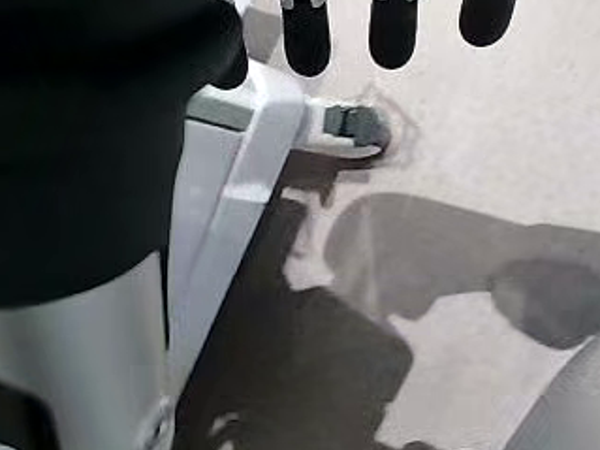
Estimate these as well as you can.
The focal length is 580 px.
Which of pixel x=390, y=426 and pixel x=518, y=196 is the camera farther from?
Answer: pixel x=390, y=426
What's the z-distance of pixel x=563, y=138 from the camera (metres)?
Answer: roughly 0.599 m
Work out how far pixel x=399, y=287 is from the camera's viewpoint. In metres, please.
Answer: roughly 0.714 m
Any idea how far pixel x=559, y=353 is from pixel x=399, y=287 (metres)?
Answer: roughly 0.198 m
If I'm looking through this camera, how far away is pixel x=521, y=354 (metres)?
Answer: roughly 0.635 m
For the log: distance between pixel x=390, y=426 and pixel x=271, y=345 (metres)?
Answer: roughly 0.189 m
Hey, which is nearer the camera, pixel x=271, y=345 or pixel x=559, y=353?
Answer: pixel x=559, y=353
